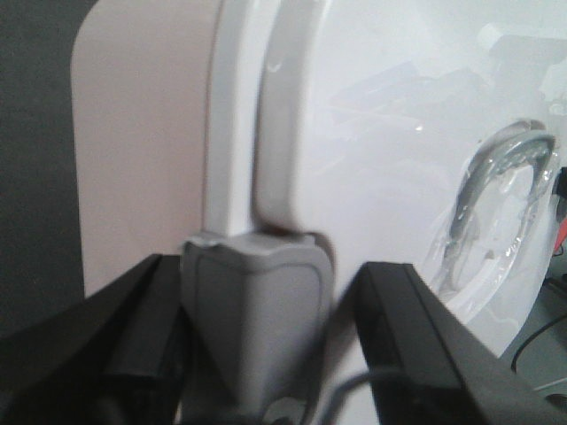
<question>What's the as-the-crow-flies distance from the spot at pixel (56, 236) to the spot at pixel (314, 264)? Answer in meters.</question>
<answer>0.31 m</answer>
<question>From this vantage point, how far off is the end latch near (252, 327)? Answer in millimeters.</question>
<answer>87 mm</answer>
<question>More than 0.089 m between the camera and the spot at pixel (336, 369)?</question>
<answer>Yes</answer>
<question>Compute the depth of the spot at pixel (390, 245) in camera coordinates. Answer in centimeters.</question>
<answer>13 cm</answer>
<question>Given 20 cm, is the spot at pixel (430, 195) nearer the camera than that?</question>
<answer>Yes</answer>
